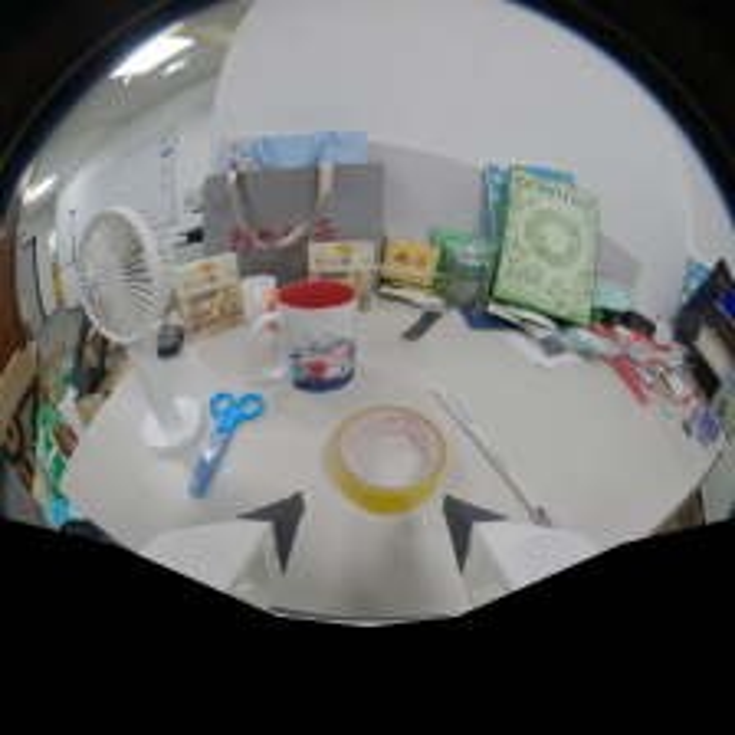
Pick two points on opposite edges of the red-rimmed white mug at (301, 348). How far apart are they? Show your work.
Actual span ≈ 11.1 cm
Endpoints: (301, 283), (301, 388)
Span in the image = 388 − 283 = 105 px
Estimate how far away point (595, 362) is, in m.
0.38
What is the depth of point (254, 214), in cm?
37.7
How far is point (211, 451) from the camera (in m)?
0.21
